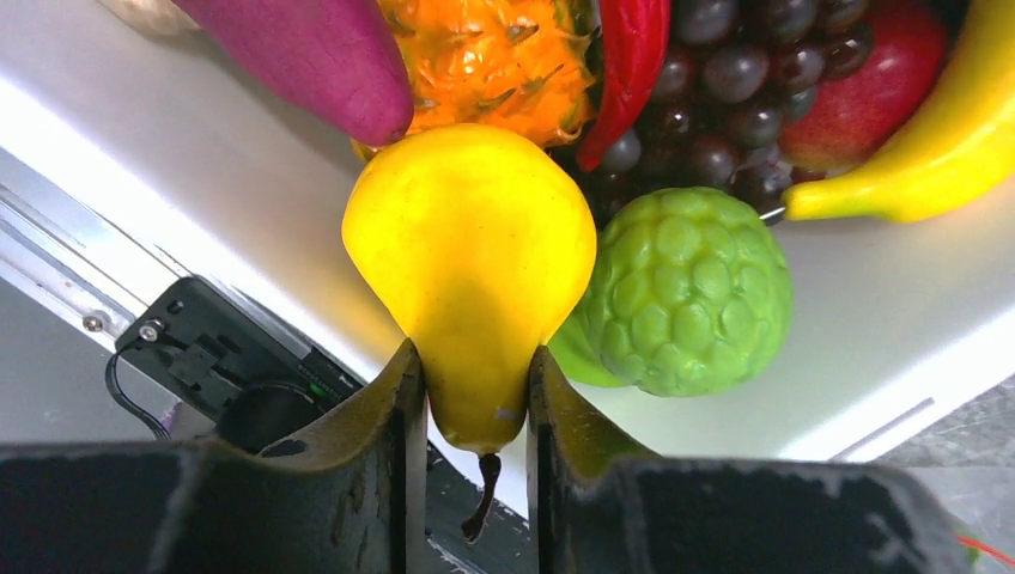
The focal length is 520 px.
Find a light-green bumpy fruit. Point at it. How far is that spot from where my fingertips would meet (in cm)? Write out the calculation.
Where the fingertips would meet: pixel (485, 351), depth ≈ 14.9 cm
Light-green bumpy fruit: pixel (687, 293), depth ≈ 15.5 cm
Ahead = object depth - fingertip depth = 15.5 - 14.9 = 0.6 cm
Right of the fingertips ≈ 6.0 cm
Down from the fingertips ≈ -1.6 cm
Distance = √(ahead² + right² + down²) = √(0.6² + 6.0² + (-1.6)²) = 6.2 cm
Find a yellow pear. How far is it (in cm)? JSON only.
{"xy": [473, 256], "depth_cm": 12.3}
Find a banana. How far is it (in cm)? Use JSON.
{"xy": [946, 133], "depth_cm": 17.5}
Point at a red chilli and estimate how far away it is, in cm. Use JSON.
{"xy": [624, 61], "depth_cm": 15.5}
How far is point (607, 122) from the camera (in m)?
0.178
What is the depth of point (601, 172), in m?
0.215
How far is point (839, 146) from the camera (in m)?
0.203
